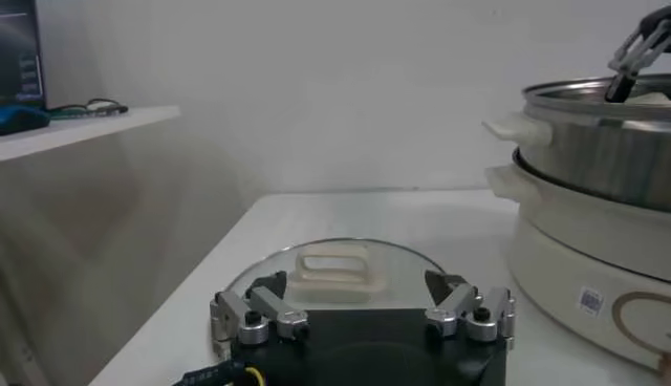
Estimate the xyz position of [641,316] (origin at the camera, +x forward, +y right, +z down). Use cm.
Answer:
(27.0, 23.9, 9.5)

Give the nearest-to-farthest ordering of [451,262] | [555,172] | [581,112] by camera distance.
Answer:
[581,112] < [555,172] < [451,262]

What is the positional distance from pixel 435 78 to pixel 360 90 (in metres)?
0.143

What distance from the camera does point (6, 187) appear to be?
2.857ft

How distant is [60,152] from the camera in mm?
814

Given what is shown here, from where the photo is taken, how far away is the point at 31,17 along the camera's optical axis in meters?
0.645

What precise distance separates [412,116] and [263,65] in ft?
1.019

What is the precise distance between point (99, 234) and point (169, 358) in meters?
0.708

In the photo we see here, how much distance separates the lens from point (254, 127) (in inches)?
28.62

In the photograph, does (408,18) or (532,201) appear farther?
(408,18)

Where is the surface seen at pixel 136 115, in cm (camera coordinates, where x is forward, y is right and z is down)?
(54.5, -32.2, -12.8)

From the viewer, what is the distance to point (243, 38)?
667mm

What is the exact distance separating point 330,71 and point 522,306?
1.682 feet

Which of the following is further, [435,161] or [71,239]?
[71,239]

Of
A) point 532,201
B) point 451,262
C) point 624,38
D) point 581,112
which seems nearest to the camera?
point 581,112

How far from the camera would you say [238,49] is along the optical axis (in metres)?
0.677

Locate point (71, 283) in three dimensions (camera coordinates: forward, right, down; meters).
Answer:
(0.961, -0.753, 0.246)

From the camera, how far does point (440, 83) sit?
645mm

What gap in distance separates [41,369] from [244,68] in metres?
1.206

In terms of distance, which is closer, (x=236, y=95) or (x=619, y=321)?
(x=619, y=321)

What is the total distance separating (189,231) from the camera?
0.842 m

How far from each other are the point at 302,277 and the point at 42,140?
13.02 inches

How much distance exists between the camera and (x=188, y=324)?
0.388 metres
